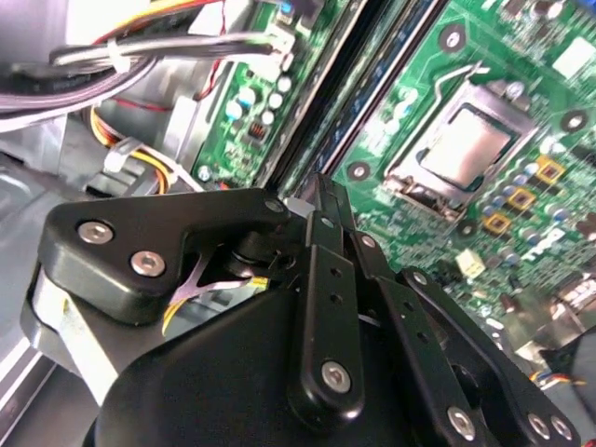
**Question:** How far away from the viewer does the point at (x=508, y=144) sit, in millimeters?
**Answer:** 181mm

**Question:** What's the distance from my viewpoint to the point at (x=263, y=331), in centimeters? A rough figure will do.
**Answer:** 8cm

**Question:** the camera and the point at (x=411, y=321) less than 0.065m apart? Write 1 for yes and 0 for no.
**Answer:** 0

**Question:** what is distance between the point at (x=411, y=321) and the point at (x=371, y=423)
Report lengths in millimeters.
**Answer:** 30mm

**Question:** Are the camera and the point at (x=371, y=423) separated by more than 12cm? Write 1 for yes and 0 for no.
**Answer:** 0

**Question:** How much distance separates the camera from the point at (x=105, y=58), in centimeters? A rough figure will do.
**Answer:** 12cm

